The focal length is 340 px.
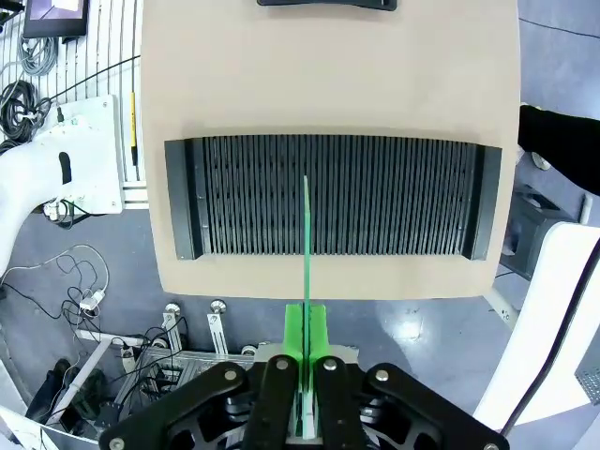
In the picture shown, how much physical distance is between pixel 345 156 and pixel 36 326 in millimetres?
2414

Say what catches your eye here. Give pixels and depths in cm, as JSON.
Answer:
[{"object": "long black slotted rack", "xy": [328, 197], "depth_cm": 47.6}]

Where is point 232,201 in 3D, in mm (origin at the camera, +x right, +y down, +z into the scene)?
(-98, -48, 479)

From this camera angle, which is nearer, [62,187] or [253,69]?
[253,69]

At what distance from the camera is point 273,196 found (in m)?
0.477

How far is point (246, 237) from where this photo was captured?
49.9 centimetres

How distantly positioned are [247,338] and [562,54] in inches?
86.76

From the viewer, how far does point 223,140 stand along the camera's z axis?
0.451 m

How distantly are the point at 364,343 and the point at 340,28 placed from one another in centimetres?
160.3

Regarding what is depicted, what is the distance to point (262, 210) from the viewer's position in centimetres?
48.6

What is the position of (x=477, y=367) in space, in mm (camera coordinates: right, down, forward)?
(1132, 843, 1807)

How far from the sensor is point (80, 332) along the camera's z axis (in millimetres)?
1724

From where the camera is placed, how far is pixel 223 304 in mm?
1604

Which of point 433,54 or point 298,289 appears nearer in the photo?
point 433,54

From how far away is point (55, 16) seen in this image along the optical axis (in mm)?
436

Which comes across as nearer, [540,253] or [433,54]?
[433,54]

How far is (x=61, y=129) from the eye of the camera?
0.506 m

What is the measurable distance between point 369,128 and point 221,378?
435 millimetres
